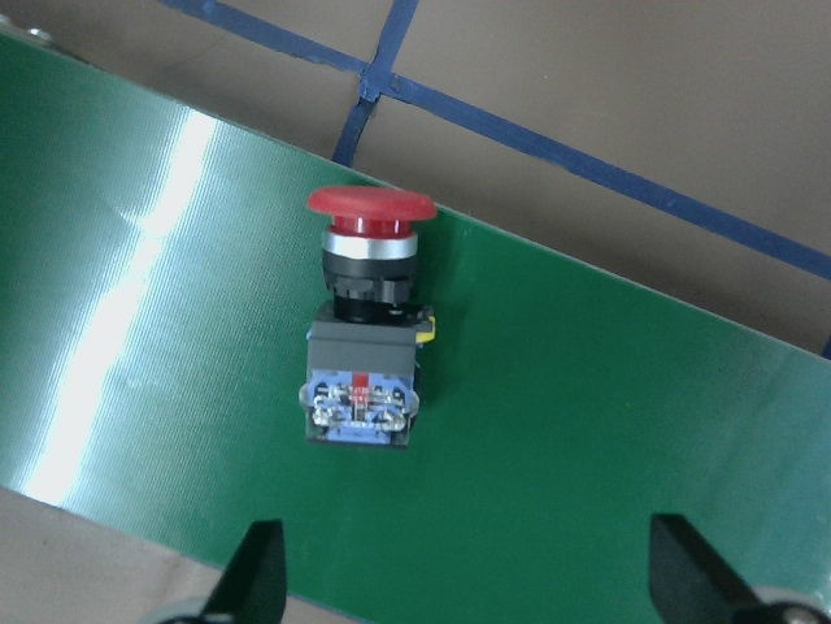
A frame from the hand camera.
Operator: real length of the red-capped button at pixel 365,211, in cm? Roughly is fine.
Robot: 4
